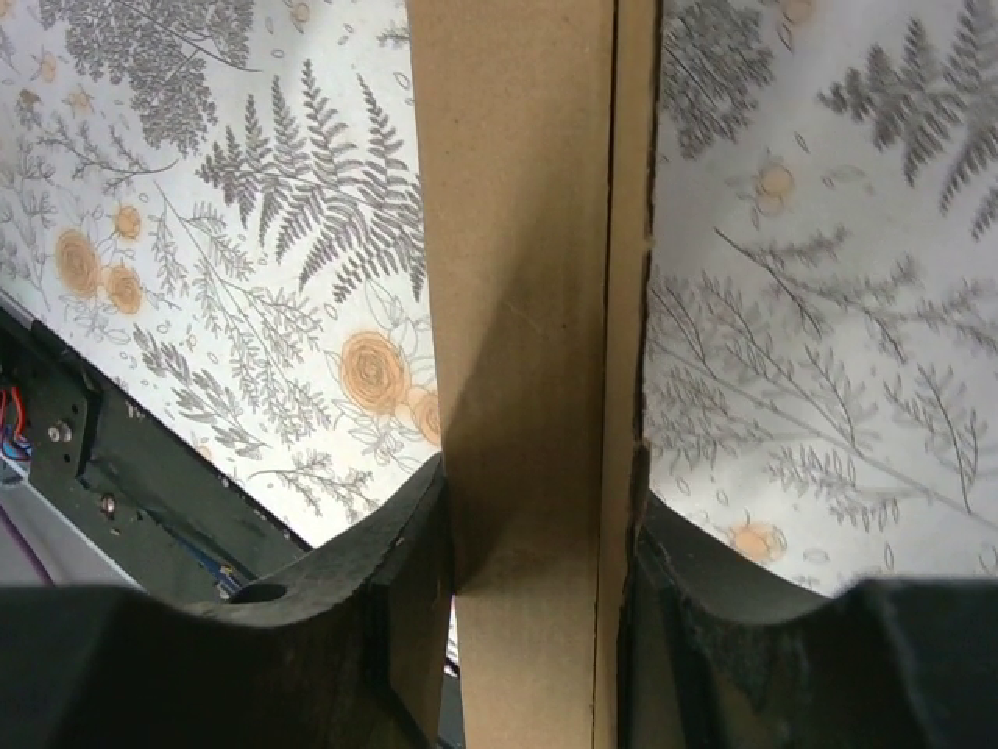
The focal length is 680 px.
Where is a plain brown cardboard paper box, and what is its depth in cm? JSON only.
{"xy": [535, 70], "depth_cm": 9.0}
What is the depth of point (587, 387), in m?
0.11
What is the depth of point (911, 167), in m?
0.21
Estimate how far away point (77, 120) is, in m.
0.36
